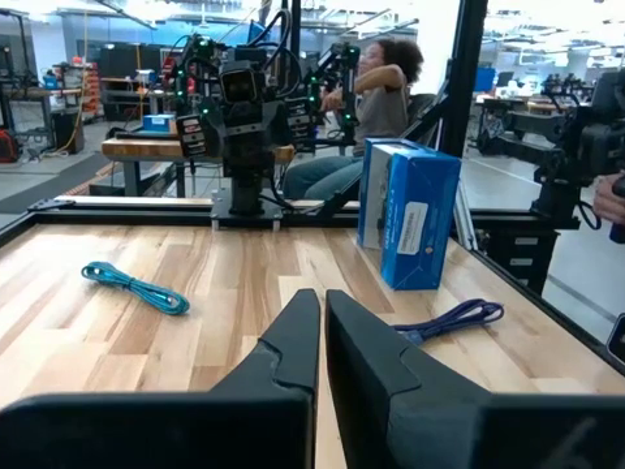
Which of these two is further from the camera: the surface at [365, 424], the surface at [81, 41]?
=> The surface at [81, 41] is further.
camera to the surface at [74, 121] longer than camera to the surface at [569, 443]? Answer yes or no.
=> yes
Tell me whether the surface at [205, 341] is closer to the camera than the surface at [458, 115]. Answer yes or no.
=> yes
